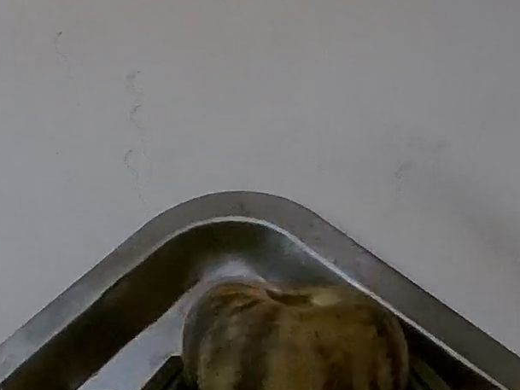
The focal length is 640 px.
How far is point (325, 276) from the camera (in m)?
0.18
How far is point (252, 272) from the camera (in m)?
0.19
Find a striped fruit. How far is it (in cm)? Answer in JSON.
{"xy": [299, 375], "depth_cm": 11.2}
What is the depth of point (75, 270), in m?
0.20
